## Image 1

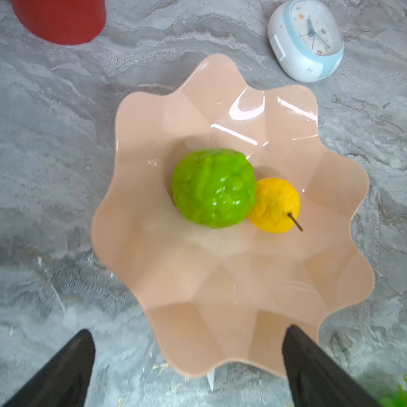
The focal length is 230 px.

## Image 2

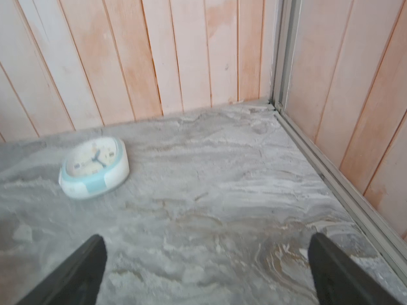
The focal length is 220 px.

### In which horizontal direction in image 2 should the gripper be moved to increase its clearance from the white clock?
right

